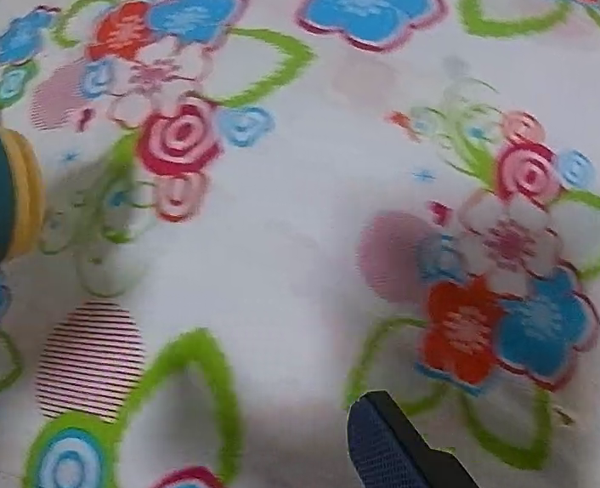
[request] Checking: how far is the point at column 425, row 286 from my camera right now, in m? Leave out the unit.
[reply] 0.189
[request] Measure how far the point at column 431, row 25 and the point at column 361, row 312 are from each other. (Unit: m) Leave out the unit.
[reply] 0.150
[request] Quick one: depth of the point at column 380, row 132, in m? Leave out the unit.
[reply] 0.224
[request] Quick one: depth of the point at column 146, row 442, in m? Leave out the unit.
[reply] 0.188
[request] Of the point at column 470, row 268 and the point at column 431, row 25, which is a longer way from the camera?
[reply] point at column 431, row 25
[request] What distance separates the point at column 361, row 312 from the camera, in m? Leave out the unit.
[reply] 0.191
